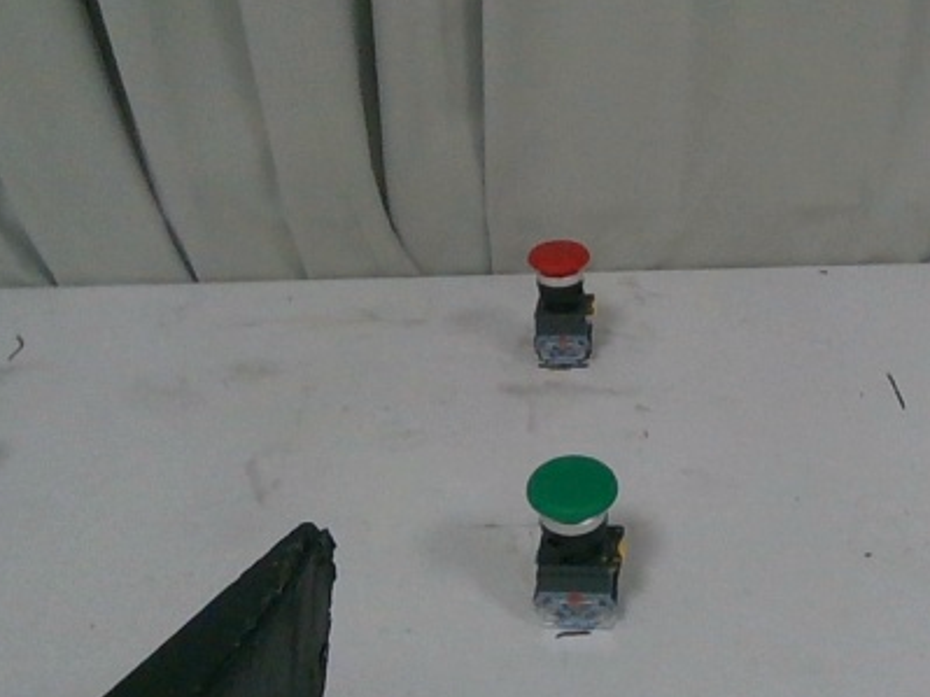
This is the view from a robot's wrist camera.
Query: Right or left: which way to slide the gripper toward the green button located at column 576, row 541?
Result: Left.
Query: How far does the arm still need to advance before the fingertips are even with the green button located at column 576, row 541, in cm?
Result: 21.5 cm.
